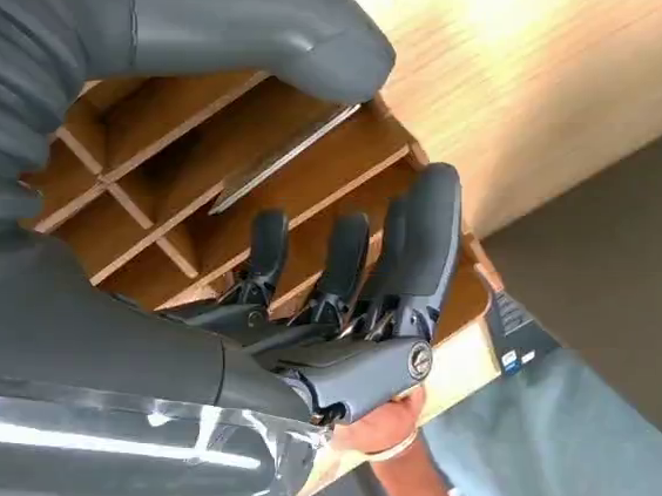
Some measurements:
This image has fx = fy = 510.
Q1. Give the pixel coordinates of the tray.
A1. (137, 131)

